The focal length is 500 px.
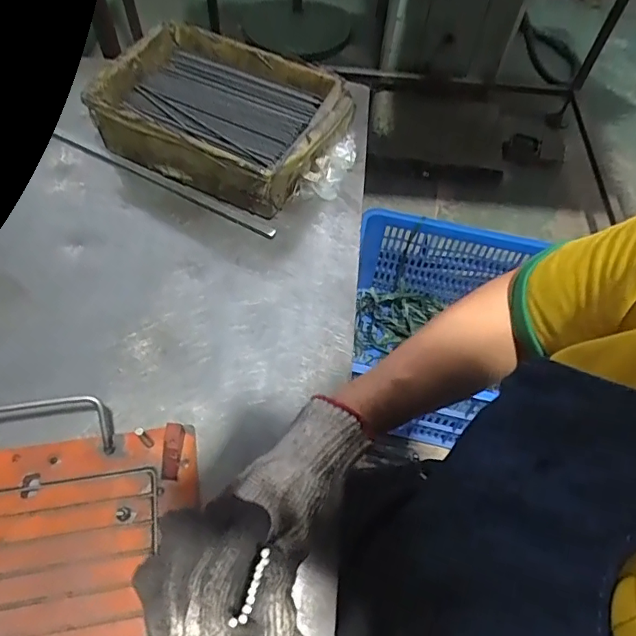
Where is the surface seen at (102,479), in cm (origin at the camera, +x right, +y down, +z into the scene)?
(-17.2, 12.9, 40.1)

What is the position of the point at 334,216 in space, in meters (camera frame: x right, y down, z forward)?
(0.018, -0.116, 0.572)

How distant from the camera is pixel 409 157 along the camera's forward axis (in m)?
1.498

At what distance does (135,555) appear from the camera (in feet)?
1.229

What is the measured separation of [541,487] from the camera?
23.4 centimetres

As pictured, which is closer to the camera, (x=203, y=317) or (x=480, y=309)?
(x=480, y=309)

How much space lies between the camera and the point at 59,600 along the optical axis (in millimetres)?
358

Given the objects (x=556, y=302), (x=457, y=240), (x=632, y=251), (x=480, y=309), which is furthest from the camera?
(x=457, y=240)

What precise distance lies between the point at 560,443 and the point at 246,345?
31.1 cm

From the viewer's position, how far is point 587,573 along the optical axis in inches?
7.98

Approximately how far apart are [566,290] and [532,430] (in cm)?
11.4

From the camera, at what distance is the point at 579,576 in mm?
205

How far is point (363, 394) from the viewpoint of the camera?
35.0 centimetres

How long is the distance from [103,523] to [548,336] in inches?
13.91

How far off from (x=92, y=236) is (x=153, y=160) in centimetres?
11.6

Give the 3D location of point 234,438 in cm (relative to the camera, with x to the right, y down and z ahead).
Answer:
(-7.3, 10.6, 44.1)

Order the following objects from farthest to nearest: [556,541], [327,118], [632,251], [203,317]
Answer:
[327,118] → [203,317] → [632,251] → [556,541]

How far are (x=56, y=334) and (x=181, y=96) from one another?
0.959 feet

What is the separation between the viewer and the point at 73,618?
35.4 cm

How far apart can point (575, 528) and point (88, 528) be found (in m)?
0.335

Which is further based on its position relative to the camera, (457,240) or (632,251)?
(457,240)

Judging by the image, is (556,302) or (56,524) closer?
(556,302)

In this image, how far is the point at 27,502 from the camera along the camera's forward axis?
0.388 m
